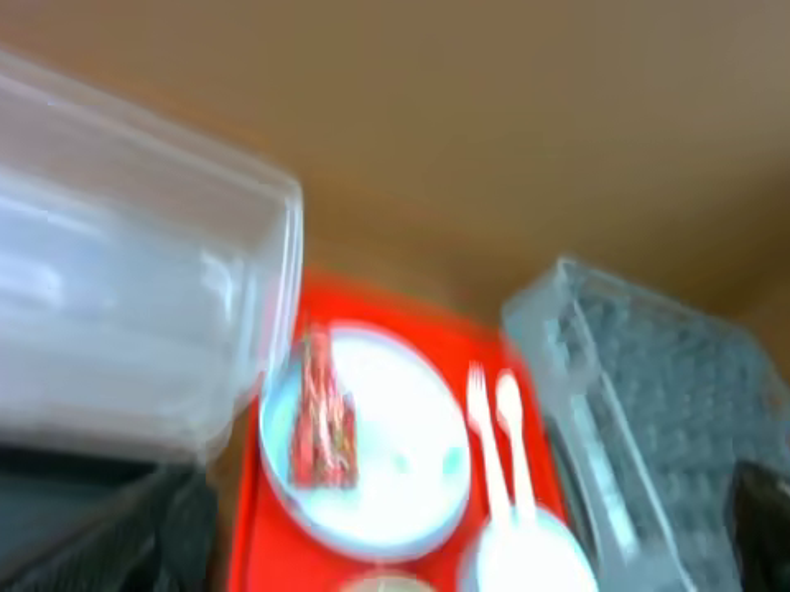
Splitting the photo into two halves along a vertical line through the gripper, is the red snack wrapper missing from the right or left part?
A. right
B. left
A
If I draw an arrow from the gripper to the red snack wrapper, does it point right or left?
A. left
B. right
A
